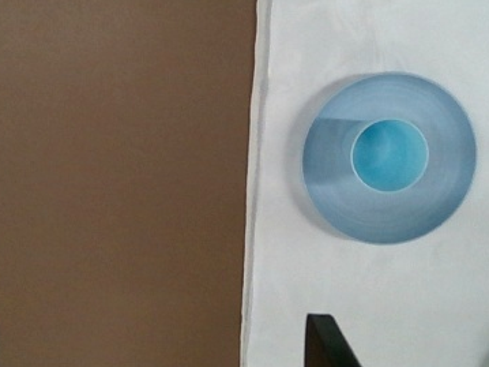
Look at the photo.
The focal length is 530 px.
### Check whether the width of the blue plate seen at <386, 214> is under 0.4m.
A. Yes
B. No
A

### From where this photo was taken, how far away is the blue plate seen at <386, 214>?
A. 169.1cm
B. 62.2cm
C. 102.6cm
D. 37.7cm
B

